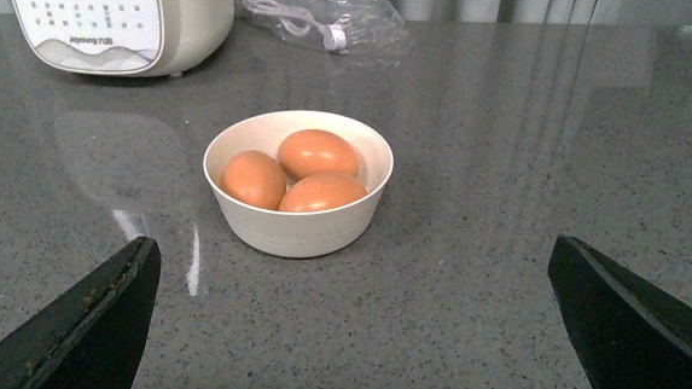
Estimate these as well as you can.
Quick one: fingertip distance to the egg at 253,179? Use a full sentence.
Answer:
The egg at 253,179 is located 19.5 centimetres from the end effector's fingertips.
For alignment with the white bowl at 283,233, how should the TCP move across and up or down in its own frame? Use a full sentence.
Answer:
The in-plane displacement from the gripper axis to the white bowl at 283,233 amounts to 2.1 centimetres left and 10.9 centimetres down.
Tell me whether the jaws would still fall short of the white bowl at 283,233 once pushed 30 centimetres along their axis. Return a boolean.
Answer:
False
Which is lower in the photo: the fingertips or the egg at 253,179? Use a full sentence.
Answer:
In the photo, the fingertips appear lower than the egg at 253,179.
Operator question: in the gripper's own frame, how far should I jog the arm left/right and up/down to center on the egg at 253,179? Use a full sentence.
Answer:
To line the gripper up with the egg at 253,179 in its own frame, it should move 4.1 centimetres left and 9.6 centimetres down.
